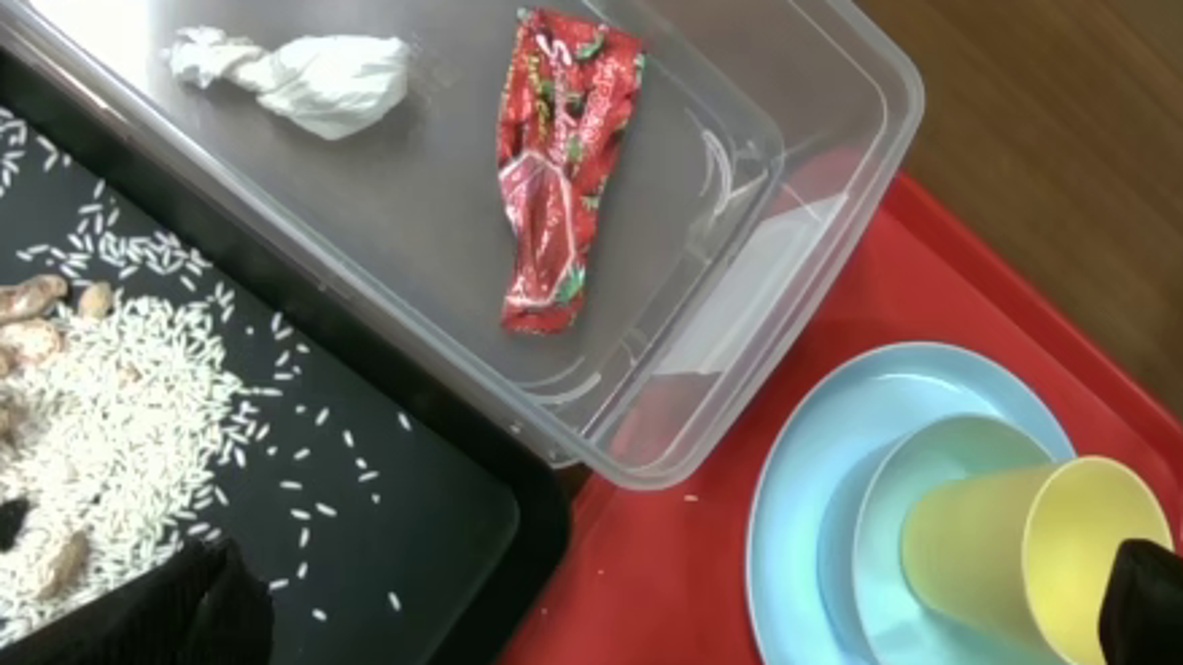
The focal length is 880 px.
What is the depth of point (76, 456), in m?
0.278
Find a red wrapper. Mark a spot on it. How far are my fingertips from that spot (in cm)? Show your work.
Where the fingertips would meet: pixel (678, 586), depth ≈ 9.5 cm
Red wrapper: pixel (572, 82), depth ≈ 35.8 cm
Forward = object depth - fingertip depth = 35.8 - 9.5 = 26.3 cm
Right of the fingertips ≈ -4.6 cm
Down from the fingertips ≈ -11.3 cm
Straight-line distance = √(forward² + right² + down²) = √(26.3² + (-4.6)² + (-11.3)²) = 29.0 cm
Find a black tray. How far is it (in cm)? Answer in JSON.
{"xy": [459, 539], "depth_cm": 31.9}
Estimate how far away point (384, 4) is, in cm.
35.0
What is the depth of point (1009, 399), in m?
0.415
